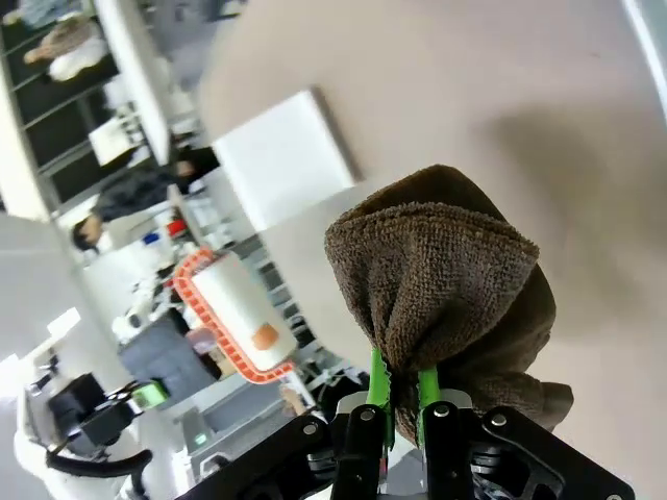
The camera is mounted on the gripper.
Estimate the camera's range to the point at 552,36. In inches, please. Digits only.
5.5
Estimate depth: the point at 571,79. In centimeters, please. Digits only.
14.5
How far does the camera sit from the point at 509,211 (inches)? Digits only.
9.0
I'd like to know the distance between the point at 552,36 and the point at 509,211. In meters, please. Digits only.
0.119
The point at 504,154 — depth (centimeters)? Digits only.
20.8
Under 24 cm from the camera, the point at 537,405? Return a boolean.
true
